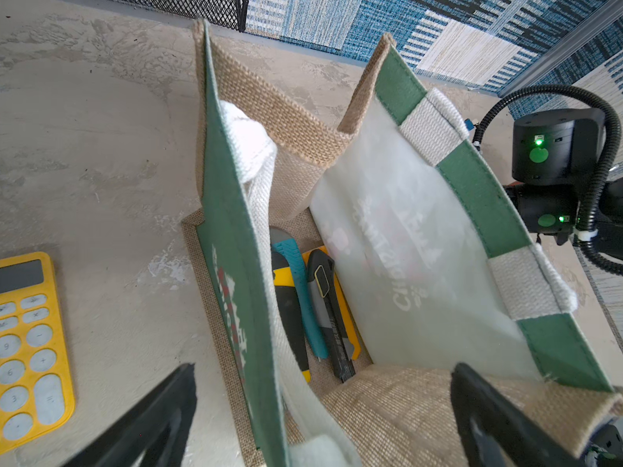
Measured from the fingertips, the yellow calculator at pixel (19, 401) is 10.8 inches away.
